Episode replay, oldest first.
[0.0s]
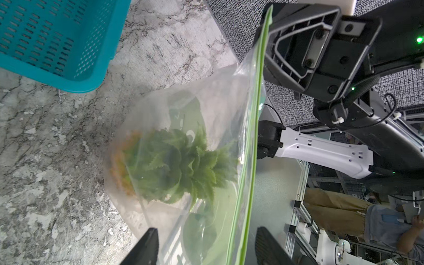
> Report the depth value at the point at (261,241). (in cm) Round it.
8 centimetres
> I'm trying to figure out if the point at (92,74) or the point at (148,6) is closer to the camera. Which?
the point at (92,74)
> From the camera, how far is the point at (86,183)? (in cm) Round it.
27 centimetres
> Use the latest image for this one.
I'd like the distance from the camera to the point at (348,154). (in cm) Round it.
39 centimetres
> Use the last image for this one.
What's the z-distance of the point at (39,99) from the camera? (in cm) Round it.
25 centimetres
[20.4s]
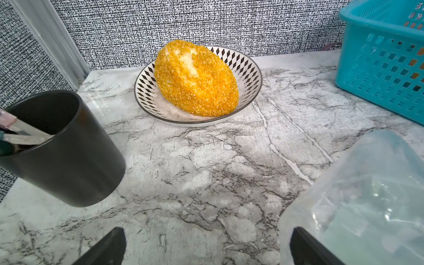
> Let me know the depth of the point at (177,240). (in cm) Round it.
16 centimetres
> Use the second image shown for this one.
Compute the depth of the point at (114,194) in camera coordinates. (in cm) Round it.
19 centimetres
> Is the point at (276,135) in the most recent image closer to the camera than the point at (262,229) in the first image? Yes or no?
no
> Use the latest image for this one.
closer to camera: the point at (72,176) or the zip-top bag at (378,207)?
the point at (72,176)
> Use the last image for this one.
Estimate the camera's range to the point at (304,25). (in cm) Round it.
39 centimetres
